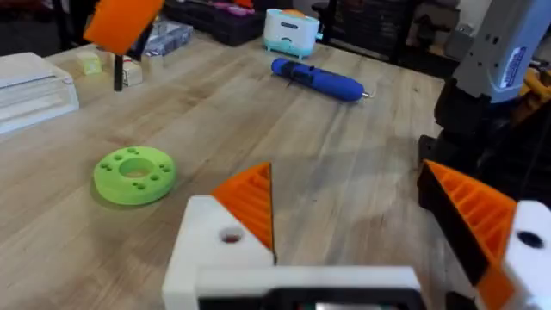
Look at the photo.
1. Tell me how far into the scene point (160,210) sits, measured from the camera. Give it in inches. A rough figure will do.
14 inches
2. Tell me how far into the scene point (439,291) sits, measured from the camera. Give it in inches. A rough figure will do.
13 inches
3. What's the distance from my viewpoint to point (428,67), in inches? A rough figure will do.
62 inches
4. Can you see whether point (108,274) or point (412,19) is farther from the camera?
point (412,19)
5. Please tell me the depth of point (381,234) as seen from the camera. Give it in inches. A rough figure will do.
15 inches
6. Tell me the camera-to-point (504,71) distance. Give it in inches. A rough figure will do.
14 inches
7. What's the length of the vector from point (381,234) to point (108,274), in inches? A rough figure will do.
12 inches
